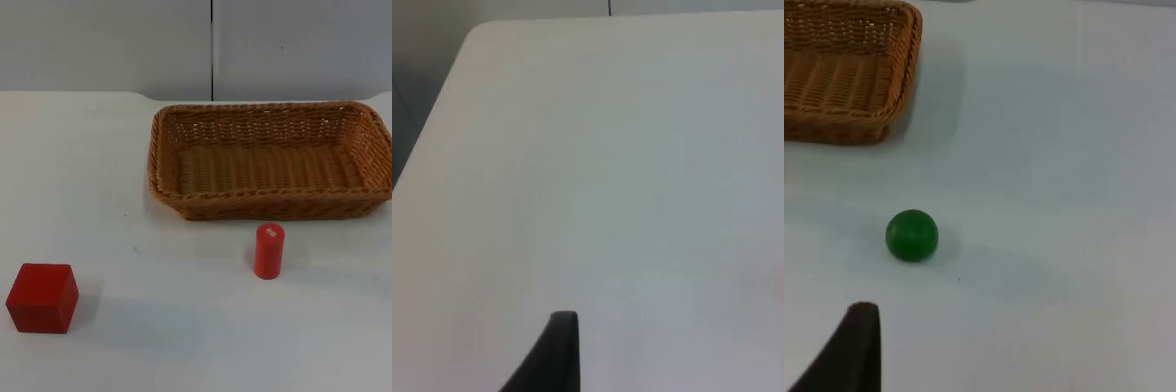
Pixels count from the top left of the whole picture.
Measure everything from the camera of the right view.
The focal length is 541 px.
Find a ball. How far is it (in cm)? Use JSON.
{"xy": [912, 234], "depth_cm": 43.6}
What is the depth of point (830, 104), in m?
0.58
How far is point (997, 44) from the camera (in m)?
0.66
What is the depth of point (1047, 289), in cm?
44.2
